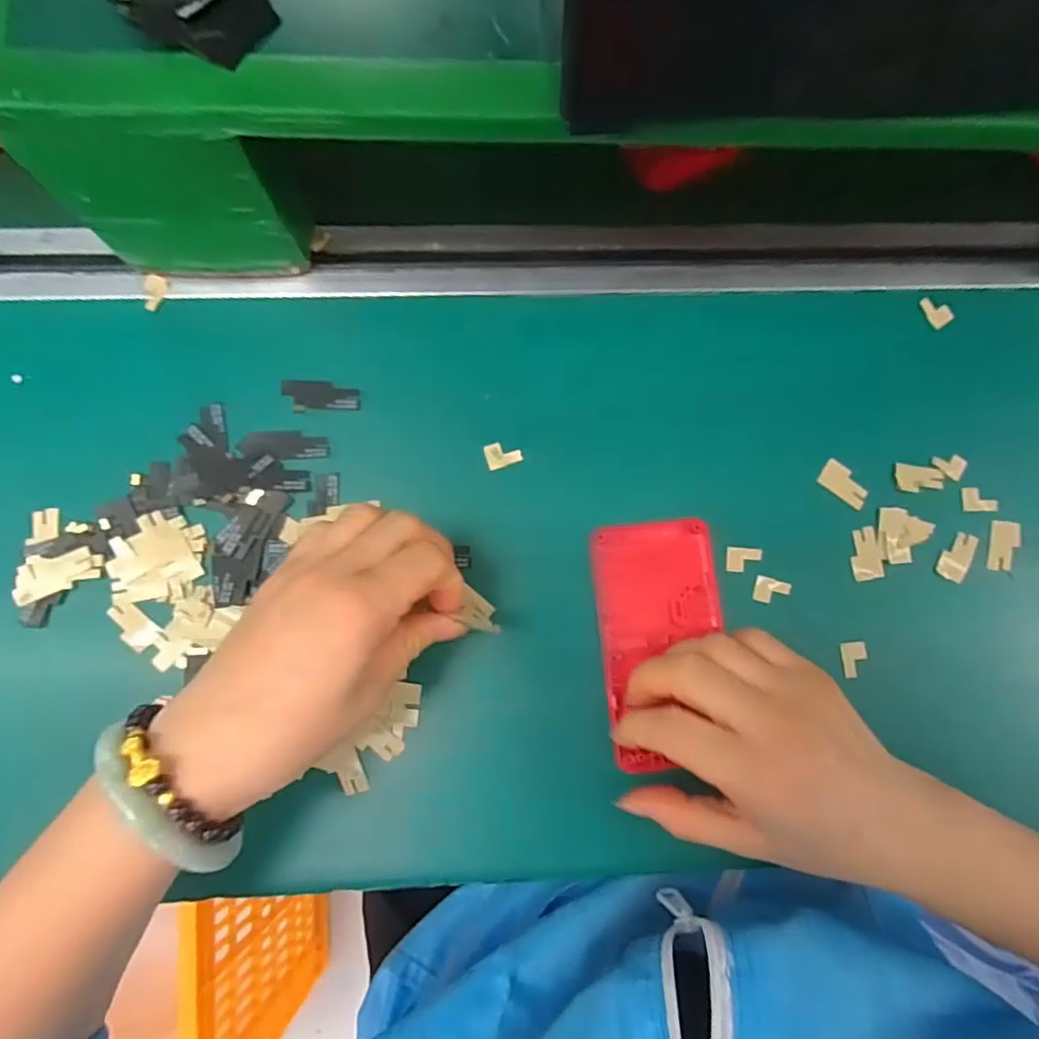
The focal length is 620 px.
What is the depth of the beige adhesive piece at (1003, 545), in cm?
33.3
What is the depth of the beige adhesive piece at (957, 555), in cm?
32.8
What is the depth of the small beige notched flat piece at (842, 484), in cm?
33.4
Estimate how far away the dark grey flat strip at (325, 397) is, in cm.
32.3
